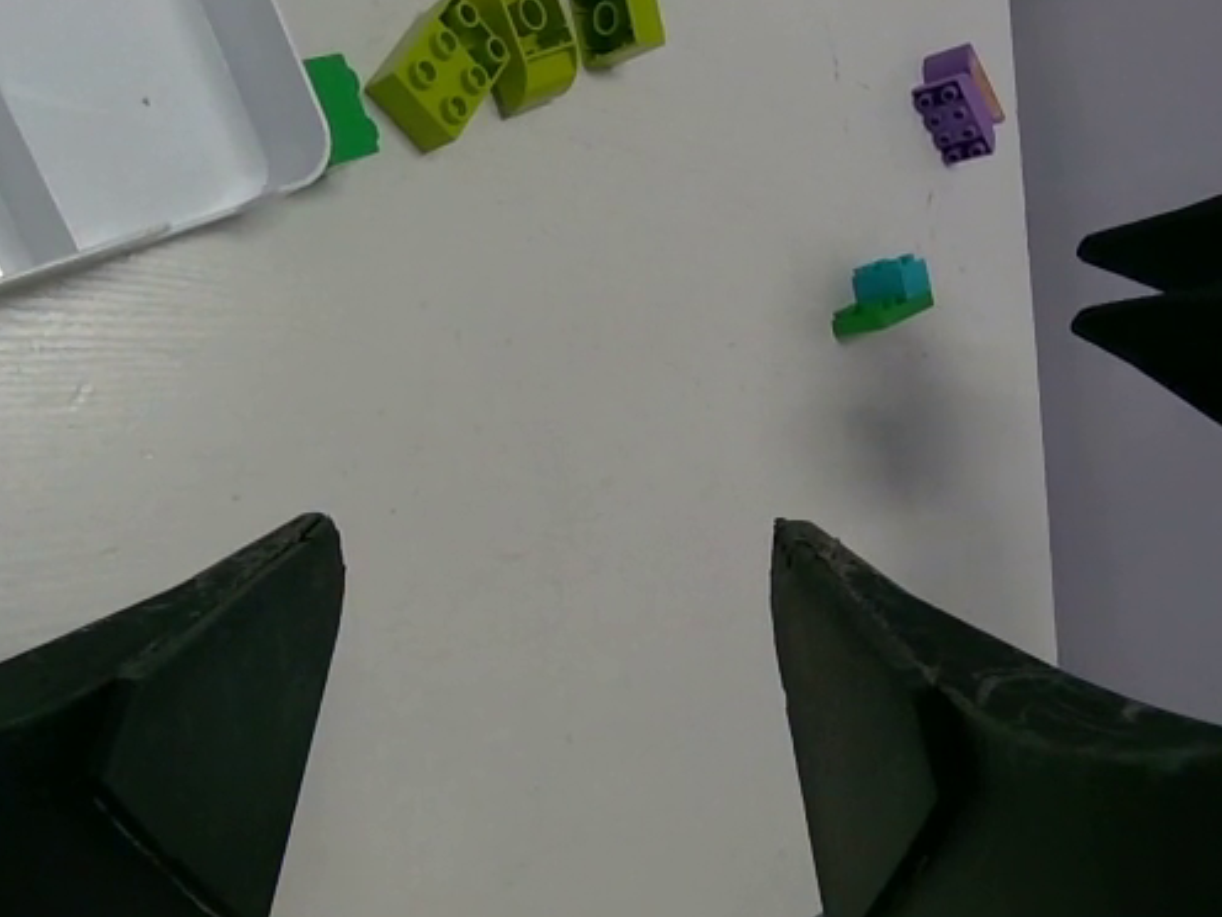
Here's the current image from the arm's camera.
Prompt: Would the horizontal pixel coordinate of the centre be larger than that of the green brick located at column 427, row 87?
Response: yes

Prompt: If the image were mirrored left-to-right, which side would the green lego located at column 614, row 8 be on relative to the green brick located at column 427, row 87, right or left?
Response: left

